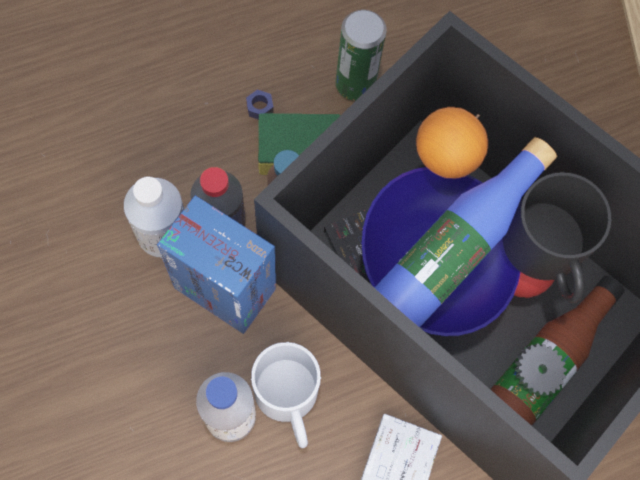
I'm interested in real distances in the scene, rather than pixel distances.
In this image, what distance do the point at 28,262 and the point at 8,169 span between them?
12.7 centimetres

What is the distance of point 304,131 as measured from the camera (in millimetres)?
1082

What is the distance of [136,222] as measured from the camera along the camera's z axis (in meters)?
0.973

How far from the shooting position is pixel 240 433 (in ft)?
3.119

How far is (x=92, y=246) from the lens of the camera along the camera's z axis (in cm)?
106.4

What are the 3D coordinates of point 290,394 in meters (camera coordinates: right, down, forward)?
(-0.034, 0.177, 1.009)

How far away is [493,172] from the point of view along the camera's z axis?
3.602 ft

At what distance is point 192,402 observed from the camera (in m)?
1.005

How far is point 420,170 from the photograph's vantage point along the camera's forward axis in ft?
3.156

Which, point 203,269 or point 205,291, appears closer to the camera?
point 203,269

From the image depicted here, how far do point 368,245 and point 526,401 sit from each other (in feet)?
0.796

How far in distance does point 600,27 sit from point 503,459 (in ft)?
2.061

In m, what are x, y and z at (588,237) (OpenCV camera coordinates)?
(0.289, -0.003, 0.947)

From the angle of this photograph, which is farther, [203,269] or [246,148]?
[246,148]

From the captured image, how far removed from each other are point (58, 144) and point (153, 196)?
0.764 ft

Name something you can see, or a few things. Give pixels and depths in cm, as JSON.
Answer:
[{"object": "mug", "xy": [286, 385], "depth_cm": 101.2}, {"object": "box", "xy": [219, 263], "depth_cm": 89.6}]

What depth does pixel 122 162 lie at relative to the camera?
1.102 metres

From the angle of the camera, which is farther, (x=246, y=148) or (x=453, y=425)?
(x=246, y=148)
